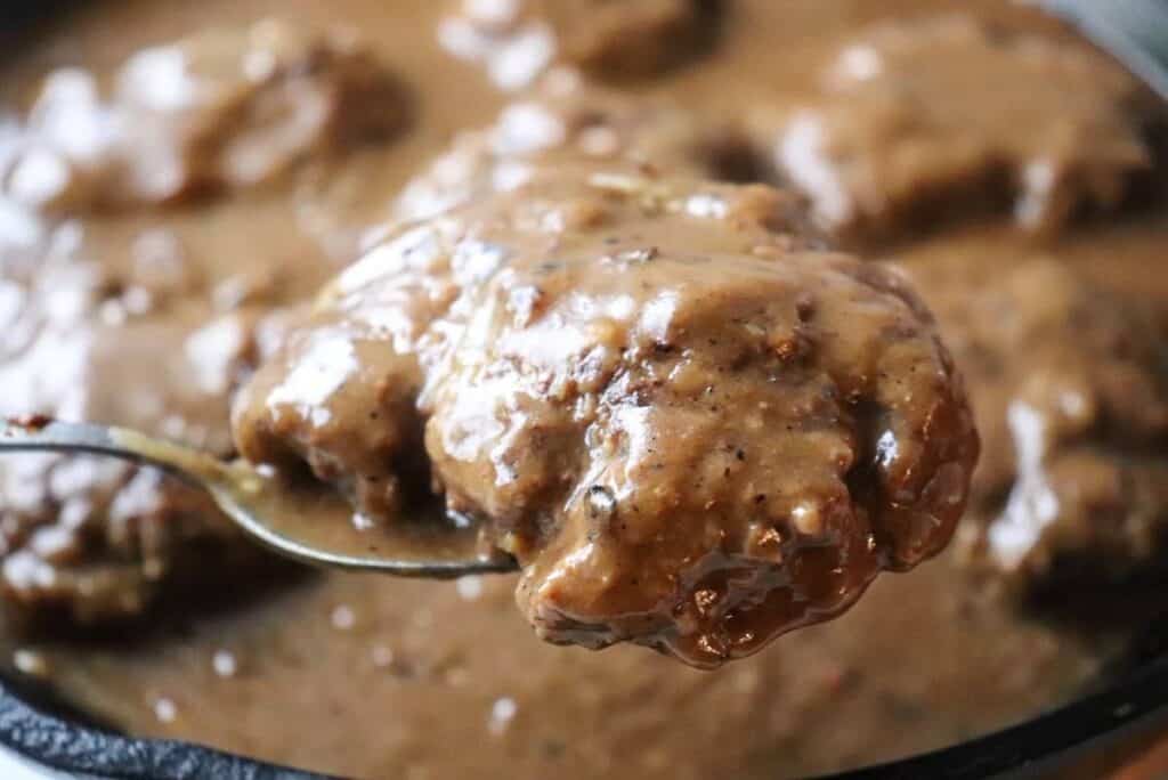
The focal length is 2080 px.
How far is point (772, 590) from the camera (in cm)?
26.8
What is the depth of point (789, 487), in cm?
26.1
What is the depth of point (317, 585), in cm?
35.5
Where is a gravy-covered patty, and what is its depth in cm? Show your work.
Position in the image: (638, 403)
Opposite edges: (293, 339), (971, 468)
Size in pixels = sqrt((971 - 293)^2 + (468 - 339)^2) = 690 px
True size ≈ 9.0 cm
Distance from the camera = focal length * true size / size in pixels = 2080 * 9.0 / 690 = 27.1 cm
